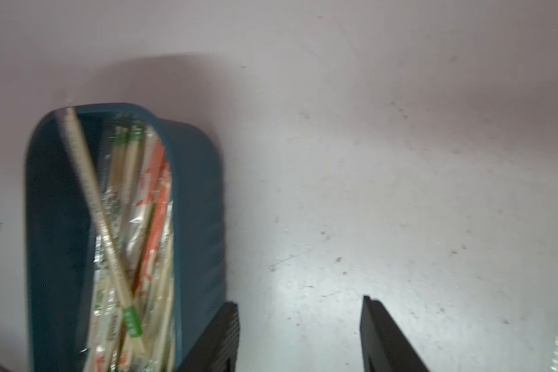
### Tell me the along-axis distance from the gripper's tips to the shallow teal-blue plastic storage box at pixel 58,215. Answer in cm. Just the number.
15.1

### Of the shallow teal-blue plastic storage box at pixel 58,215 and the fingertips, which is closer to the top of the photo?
the shallow teal-blue plastic storage box at pixel 58,215

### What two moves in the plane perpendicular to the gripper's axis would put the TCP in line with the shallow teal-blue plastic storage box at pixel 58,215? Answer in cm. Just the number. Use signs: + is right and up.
[-22.5, -8.4]

